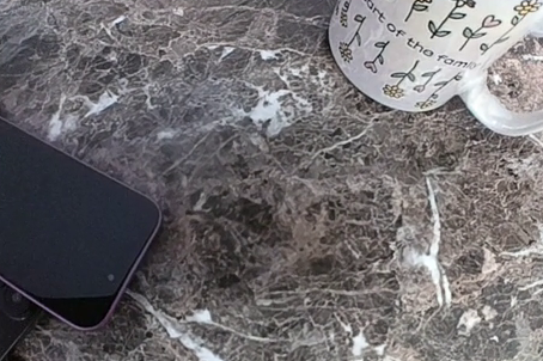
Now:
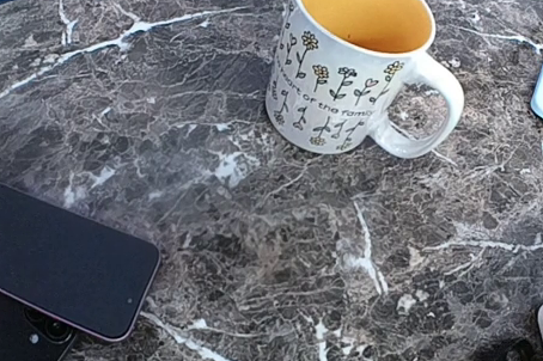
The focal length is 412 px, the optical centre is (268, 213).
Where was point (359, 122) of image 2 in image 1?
[456, 75]
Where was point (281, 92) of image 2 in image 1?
[355, 17]
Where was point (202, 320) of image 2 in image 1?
[206, 312]
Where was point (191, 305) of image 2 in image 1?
[195, 290]
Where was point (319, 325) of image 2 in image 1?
[359, 337]
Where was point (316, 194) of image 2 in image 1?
[380, 161]
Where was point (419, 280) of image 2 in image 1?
[489, 293]
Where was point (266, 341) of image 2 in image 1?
[286, 349]
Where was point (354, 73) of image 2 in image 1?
[472, 2]
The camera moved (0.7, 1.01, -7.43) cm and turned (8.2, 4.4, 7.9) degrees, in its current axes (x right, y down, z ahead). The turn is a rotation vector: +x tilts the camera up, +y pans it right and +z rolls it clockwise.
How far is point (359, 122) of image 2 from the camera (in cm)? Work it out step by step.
Match in image 1: (456, 75)
Lens distortion: too large to triangulate
Depth by eye ≈ 26.1 cm
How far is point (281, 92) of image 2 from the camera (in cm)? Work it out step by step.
Match in image 1: (355, 17)
Lens distortion: too large to triangulate
Depth by eye ≈ 26.6 cm
